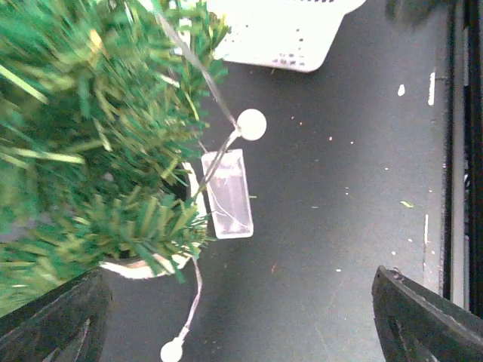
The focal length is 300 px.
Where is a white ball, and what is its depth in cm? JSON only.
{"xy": [171, 351], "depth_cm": 23.5}
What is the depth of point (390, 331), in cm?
8.4
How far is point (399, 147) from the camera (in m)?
0.28
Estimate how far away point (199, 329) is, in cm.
24.1
